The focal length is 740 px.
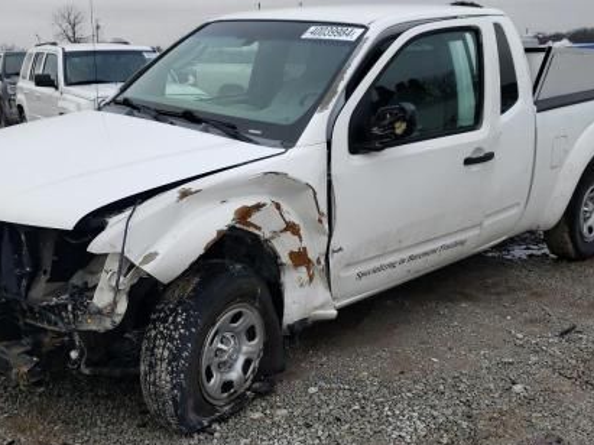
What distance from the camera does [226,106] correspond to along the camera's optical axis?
4.00 m

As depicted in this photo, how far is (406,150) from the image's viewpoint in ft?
13.0

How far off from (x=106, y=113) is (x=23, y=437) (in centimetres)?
189

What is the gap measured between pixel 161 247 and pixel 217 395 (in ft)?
2.78

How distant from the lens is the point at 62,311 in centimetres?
296

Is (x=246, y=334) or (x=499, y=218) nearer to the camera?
(x=246, y=334)

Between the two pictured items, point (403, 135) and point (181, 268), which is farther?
point (403, 135)

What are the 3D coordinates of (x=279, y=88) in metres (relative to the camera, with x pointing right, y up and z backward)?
(-0.09, 0.72, -3.97)

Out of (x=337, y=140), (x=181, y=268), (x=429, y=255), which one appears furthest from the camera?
(x=429, y=255)

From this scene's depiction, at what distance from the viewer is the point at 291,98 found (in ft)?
12.6

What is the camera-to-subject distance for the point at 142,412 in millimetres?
3606

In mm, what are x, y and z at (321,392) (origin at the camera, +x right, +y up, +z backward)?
(127, -881, -3809)

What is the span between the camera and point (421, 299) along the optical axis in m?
5.14

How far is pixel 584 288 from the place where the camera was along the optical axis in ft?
17.8

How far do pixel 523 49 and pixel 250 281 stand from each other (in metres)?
2.78

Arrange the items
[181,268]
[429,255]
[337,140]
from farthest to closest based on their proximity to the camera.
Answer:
[429,255], [337,140], [181,268]

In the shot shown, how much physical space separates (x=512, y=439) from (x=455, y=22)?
2446mm

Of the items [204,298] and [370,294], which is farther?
[370,294]

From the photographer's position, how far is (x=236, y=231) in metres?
3.33

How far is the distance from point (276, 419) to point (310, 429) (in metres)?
0.18

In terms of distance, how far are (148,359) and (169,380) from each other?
134 mm

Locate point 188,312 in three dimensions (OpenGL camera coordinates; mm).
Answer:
(-468, -390, -3174)

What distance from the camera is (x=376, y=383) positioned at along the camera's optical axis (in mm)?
3907
